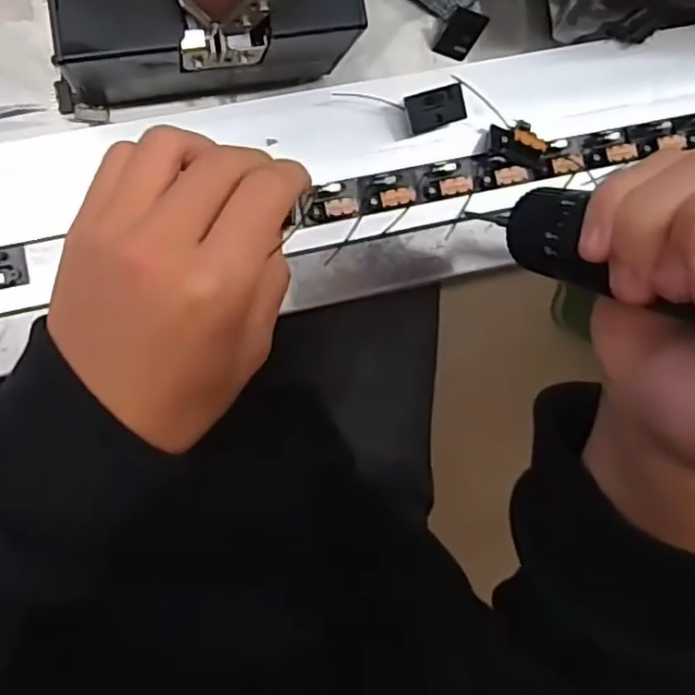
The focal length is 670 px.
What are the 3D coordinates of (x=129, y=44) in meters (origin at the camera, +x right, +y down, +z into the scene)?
(-0.086, -0.119, 0.235)

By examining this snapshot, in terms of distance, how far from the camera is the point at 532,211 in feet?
0.816

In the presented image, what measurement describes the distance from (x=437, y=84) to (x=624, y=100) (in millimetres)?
108

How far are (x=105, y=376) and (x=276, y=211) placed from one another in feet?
0.269

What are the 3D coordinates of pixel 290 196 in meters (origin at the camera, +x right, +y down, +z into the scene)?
(-0.021, -0.057, 0.237)

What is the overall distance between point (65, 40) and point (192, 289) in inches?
4.48

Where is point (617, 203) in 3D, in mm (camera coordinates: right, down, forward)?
(80, -46, 203)

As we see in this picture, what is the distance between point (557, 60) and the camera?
0.331m

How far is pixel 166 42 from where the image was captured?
239mm

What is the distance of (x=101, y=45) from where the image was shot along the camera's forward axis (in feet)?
0.761

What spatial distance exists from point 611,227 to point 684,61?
0.706 feet

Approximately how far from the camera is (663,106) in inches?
13.58

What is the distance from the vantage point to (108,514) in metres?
0.305

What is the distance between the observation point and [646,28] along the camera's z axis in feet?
1.090

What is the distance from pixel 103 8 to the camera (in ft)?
0.750

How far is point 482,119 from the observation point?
0.325 m
